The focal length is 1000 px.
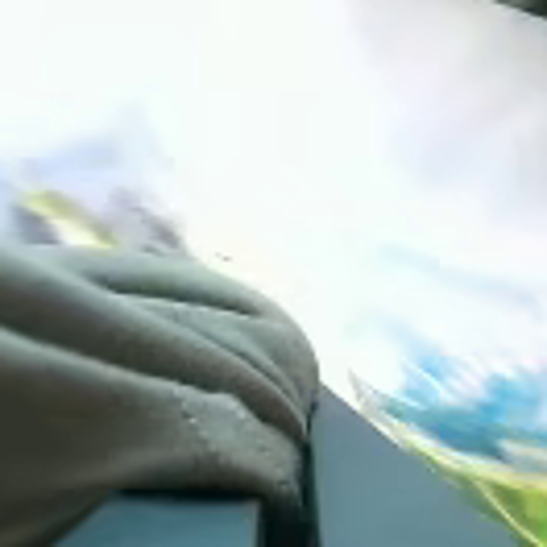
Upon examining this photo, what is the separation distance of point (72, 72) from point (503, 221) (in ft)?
1.564

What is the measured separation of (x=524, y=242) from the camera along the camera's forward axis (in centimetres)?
104.5

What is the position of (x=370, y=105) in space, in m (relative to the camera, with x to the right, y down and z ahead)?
(0.099, -0.171, 1.010)

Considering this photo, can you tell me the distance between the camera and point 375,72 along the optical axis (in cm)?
103.9

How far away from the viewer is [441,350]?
906mm

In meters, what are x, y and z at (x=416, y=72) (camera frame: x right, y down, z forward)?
(0.156, -0.219, 1.078)

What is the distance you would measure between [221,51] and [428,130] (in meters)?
0.249

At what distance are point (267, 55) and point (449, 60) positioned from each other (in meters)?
0.265

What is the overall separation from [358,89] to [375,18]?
0.117m

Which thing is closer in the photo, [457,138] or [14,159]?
[14,159]

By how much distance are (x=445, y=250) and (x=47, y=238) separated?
40.9cm

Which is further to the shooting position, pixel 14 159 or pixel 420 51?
pixel 420 51

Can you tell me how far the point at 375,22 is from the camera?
107.8 cm

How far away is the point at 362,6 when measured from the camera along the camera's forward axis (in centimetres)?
107.8

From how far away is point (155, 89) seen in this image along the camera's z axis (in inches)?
33.97

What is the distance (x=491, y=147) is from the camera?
1.090m

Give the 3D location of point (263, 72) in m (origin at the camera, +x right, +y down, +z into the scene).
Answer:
(-0.010, -0.192, 0.946)

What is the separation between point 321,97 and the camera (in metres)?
0.974

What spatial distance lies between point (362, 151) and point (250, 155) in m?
0.137

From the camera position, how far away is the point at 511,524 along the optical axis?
85.5 cm
